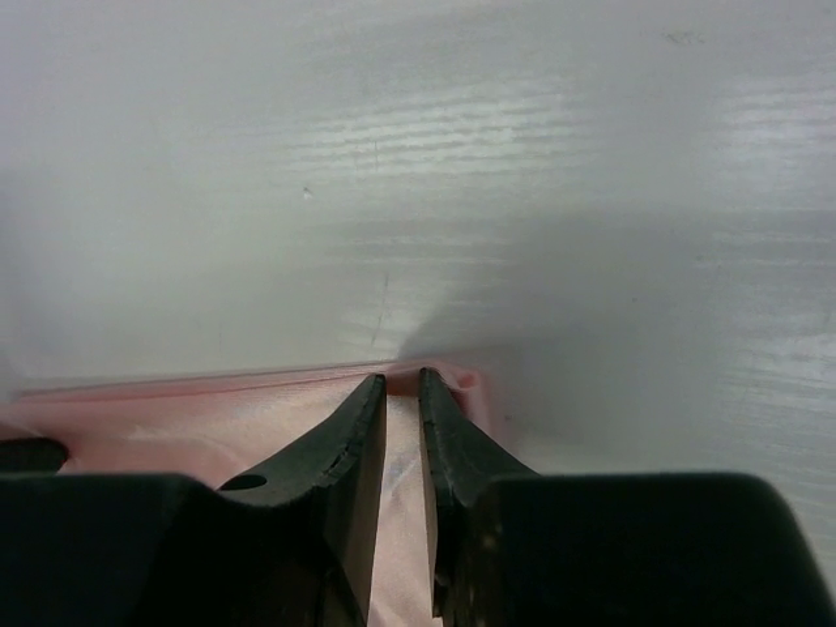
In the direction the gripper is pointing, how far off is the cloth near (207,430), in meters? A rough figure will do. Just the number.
0.01

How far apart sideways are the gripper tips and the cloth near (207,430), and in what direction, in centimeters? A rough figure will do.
left: 7

